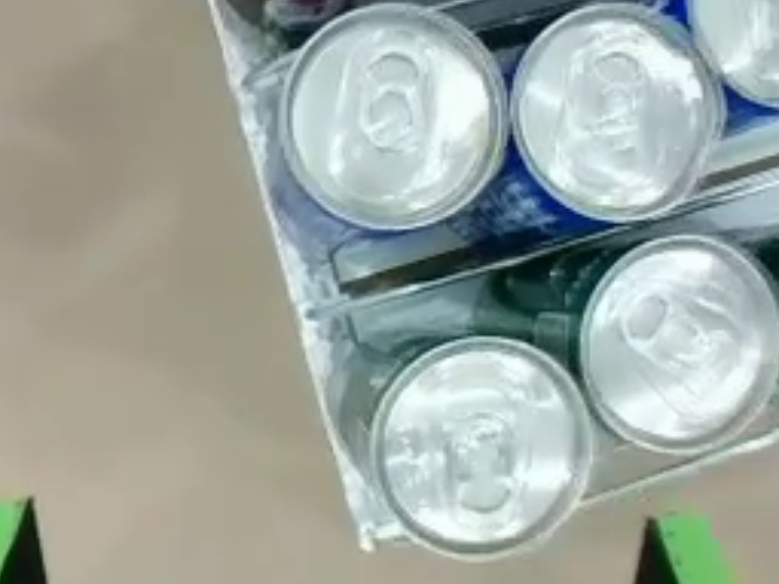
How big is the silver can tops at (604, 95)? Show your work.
Real size ≈ 5.0 cm
Edge pixels: (560, 22), (670, 205)
Size in pixels = sqrt((670 - 560)^2 + (205 - 22)^2) = 214 px
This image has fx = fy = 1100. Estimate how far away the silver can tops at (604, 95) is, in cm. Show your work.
Depth = focal length * real size / size in pixels = 1100 * 5.0 / 214 = 25.7 cm
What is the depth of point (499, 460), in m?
0.243
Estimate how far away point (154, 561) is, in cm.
37.6
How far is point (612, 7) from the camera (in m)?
0.249
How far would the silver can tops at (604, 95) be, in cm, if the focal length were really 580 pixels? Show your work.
Depth = focal length * real size / size in pixels = 580 * 5.0 / 214 = 13.6 cm
